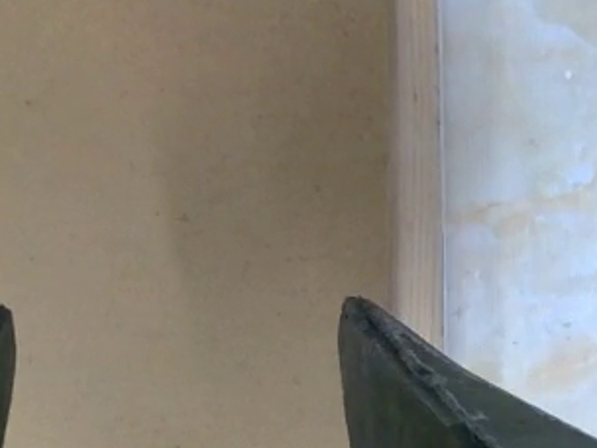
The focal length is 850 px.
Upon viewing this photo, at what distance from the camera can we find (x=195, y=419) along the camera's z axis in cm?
23.5

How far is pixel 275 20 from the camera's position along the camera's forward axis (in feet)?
0.688

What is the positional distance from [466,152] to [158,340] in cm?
9.6

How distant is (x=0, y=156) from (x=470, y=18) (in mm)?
130

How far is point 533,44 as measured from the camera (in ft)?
0.658

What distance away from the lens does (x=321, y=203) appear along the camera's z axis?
21.6 centimetres

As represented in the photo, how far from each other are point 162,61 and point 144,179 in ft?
0.104

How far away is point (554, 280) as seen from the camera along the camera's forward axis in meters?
0.210

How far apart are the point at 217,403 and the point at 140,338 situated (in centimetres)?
2.7

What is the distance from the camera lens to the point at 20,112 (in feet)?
0.746

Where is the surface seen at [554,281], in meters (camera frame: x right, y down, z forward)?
(0.060, 0.014, 0.210)

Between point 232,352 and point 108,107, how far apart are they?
0.074 metres

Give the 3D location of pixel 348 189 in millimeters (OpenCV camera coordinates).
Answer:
(12, -9, 215)

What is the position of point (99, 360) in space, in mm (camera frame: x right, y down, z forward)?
(-57, 39, 237)

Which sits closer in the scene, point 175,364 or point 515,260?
point 515,260

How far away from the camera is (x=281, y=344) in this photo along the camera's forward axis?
22.6cm

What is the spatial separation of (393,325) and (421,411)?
0.107ft

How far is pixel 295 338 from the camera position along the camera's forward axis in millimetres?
225

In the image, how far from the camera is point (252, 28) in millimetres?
211
